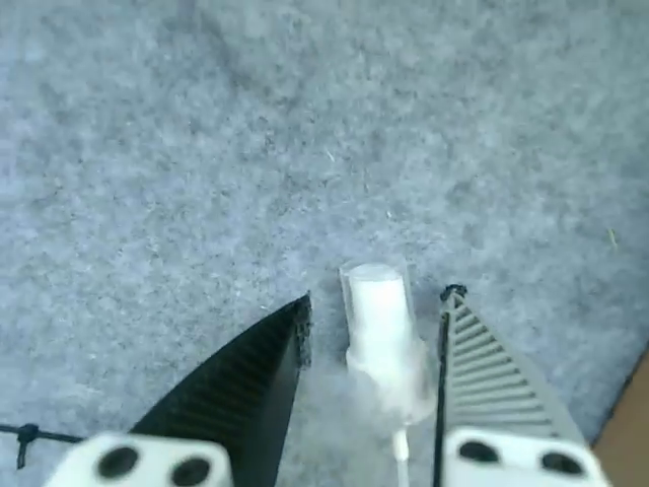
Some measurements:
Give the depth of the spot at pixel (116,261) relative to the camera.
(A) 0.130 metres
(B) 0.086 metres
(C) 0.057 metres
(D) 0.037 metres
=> A
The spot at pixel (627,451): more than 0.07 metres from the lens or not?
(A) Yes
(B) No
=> A
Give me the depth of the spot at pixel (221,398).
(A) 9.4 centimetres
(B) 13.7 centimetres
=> A
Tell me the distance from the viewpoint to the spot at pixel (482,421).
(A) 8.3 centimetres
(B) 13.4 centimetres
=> A
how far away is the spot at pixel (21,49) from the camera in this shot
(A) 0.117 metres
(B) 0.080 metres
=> A
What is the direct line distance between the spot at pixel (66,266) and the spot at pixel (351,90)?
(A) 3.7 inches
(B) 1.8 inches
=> A
